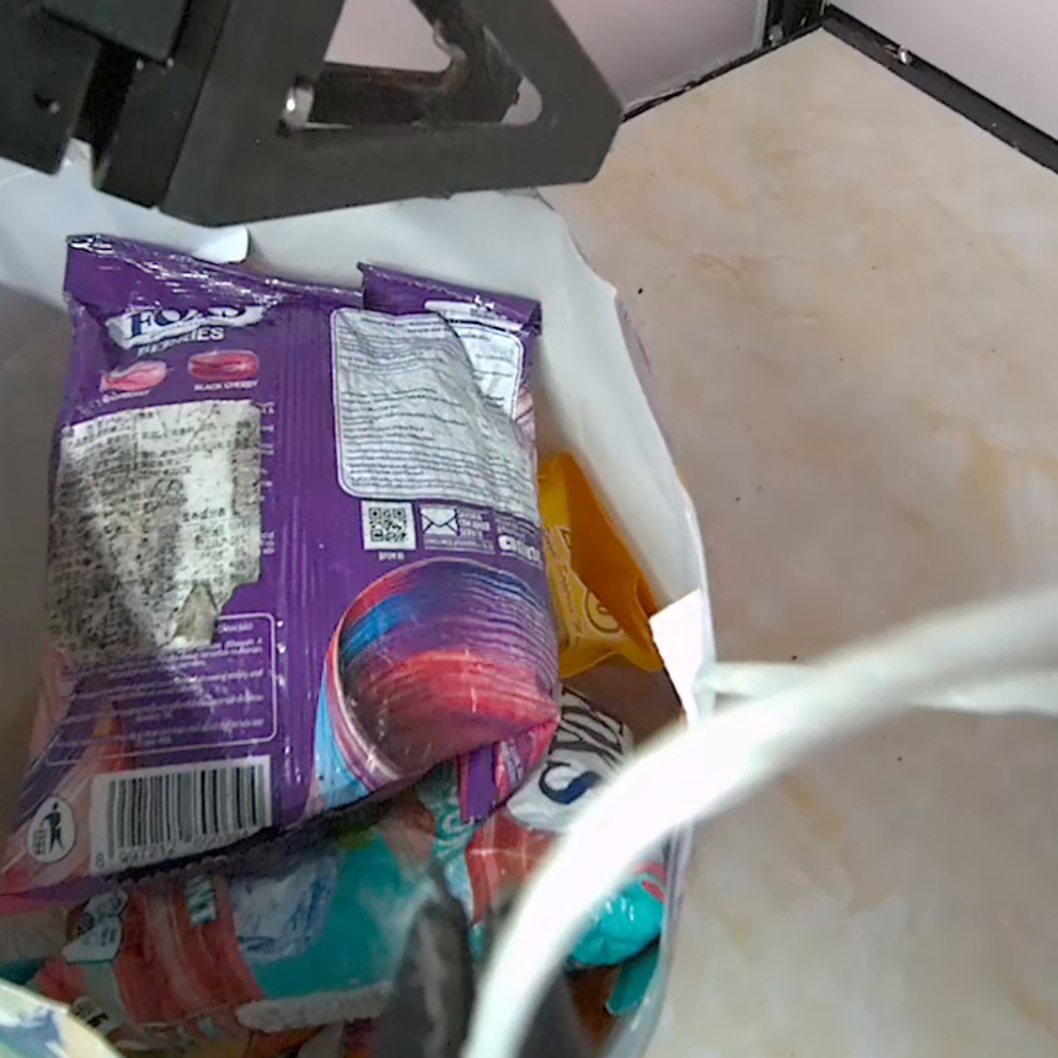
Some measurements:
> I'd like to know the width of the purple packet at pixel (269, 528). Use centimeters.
It's about 11 cm across.
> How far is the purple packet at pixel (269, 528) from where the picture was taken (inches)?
Maybe 8 in.
